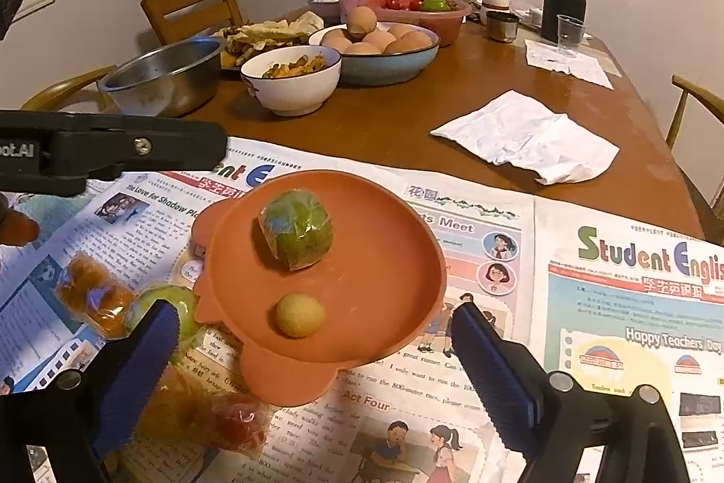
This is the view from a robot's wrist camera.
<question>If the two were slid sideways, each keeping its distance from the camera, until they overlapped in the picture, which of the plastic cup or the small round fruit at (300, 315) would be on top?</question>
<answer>the small round fruit</answer>
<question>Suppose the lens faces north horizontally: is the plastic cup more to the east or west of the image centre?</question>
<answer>east</answer>
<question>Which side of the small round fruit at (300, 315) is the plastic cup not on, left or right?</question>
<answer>left</answer>
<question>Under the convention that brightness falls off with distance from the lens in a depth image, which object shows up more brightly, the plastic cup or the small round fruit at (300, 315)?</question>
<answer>the small round fruit</answer>
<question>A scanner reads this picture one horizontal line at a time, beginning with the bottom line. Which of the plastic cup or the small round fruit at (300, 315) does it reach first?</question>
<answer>the small round fruit</answer>
